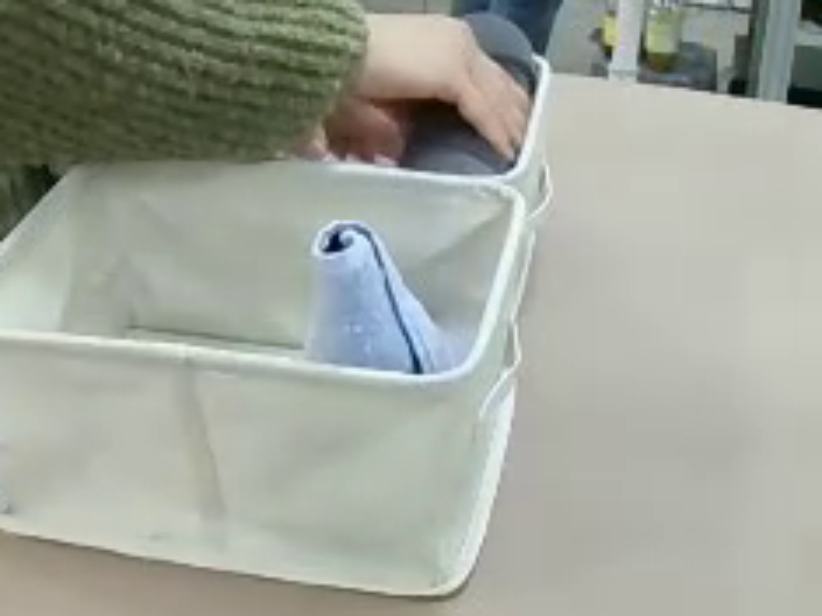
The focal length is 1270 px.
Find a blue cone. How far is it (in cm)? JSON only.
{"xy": [362, 302], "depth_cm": 58.5}
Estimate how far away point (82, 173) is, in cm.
75.5
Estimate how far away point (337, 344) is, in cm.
59.5
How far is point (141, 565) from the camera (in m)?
0.675
